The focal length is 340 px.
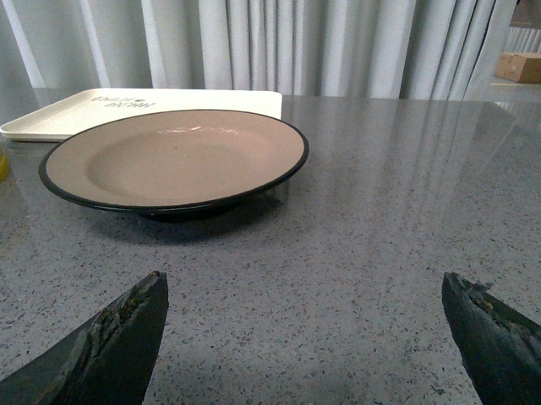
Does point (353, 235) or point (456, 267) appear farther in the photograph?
point (353, 235)

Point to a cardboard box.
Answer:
(517, 67)

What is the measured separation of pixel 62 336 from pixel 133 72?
2.186 ft

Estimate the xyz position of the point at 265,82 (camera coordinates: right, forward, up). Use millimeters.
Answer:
(-12, 689, 255)

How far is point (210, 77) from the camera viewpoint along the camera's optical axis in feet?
2.246

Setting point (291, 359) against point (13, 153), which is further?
point (13, 153)

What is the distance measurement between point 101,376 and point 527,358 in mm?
89

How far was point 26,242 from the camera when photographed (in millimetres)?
253

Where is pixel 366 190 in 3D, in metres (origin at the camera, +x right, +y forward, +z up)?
(0.094, 0.331, 0.016)

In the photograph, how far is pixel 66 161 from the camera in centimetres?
28.5

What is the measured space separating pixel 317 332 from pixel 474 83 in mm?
663

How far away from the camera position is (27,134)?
43.4cm

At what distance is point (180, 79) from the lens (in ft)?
2.287

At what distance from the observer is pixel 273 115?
542 mm

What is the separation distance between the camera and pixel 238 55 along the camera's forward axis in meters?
0.658

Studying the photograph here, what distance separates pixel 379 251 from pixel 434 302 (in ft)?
0.179

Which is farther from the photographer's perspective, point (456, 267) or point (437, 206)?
point (437, 206)

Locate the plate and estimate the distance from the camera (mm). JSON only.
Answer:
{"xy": [178, 155], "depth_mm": 354}

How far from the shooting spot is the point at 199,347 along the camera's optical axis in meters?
0.175
